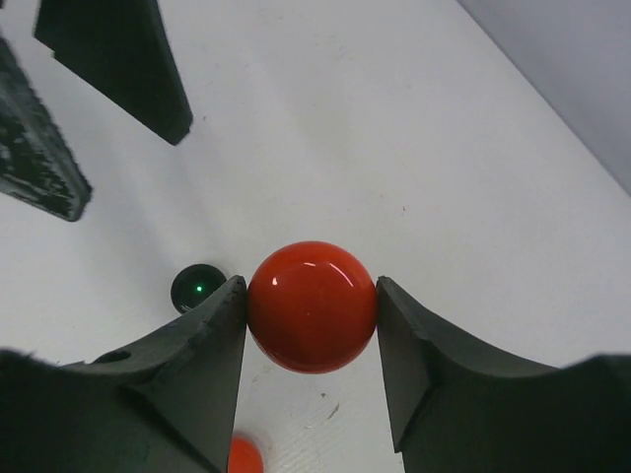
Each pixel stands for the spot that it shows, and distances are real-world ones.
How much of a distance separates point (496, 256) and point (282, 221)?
9.28 inches

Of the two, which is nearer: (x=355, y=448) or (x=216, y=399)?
(x=216, y=399)

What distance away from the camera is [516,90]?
20.51 inches

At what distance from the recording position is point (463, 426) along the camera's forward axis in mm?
63

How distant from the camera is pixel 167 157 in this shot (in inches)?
15.18

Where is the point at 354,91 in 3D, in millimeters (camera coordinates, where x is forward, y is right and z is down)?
(464, 45, -180)

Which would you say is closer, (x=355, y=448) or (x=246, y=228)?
(x=355, y=448)

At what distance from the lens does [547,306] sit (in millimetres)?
407

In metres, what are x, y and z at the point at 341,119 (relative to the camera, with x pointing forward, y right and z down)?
(0.445, 0.029, -0.139)

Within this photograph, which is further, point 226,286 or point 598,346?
point 598,346

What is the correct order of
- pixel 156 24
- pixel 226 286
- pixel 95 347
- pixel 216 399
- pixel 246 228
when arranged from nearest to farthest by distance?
pixel 216 399 < pixel 226 286 < pixel 156 24 < pixel 95 347 < pixel 246 228

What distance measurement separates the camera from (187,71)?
1.407ft

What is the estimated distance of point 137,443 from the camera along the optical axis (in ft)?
0.201

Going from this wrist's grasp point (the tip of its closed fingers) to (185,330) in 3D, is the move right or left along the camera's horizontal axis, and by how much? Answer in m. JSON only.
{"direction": "left", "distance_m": 0.030}

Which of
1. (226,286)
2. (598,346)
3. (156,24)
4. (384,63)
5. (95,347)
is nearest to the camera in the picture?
(226,286)

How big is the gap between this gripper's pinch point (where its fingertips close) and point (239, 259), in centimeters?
22.4

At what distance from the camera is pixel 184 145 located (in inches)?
15.52

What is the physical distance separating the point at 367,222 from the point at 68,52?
29.2cm

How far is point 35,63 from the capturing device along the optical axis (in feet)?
1.301

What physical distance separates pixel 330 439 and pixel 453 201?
0.912ft

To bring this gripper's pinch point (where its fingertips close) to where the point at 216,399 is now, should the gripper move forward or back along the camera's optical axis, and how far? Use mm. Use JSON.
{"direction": "back", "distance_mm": 51}

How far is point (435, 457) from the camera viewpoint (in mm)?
79

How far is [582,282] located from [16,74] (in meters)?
0.507

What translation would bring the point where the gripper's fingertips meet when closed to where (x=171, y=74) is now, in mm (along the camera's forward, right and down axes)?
(18, -63, -90)

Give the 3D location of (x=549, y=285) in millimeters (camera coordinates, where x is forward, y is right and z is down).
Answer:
(417, 255, 51)

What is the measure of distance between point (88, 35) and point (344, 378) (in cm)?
30.2

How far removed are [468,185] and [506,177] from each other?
0.183 ft
